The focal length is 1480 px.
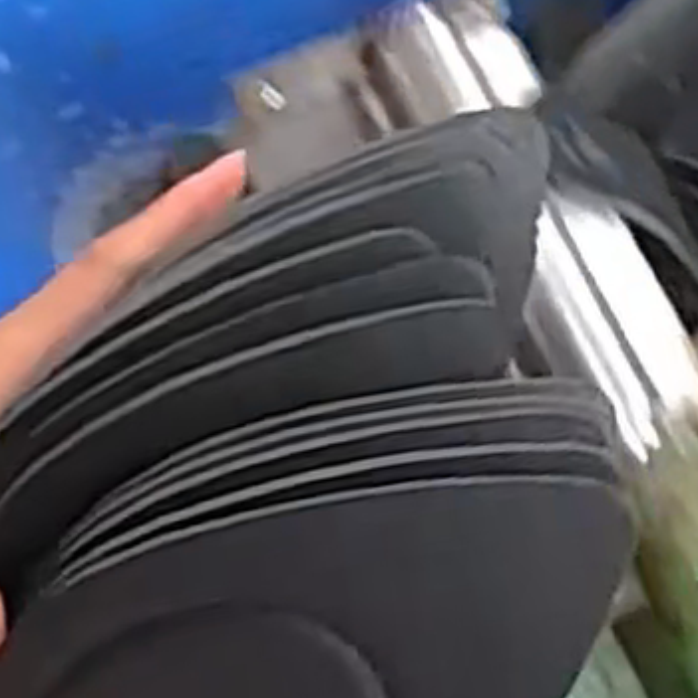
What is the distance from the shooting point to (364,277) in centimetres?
30.9

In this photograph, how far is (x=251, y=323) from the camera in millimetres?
309

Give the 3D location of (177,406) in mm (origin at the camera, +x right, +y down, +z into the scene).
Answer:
(-35, 12, 310)

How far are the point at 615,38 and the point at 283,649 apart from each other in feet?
2.26

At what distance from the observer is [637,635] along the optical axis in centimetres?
47.8

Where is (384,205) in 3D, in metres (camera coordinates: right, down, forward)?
(0.008, -0.031, 0.316)

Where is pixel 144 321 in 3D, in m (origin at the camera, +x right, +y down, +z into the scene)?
(-0.044, -0.006, 0.318)

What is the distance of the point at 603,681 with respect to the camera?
1.618ft

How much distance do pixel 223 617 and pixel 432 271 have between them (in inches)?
3.22

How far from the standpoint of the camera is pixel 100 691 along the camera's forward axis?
300 mm

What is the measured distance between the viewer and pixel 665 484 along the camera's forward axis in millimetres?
478

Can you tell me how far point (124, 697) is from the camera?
11.77 inches

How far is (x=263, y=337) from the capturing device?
0.31 meters

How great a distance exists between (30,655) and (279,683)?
52 millimetres

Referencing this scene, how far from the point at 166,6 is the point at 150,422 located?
70.1 centimetres

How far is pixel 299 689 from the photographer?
288 millimetres
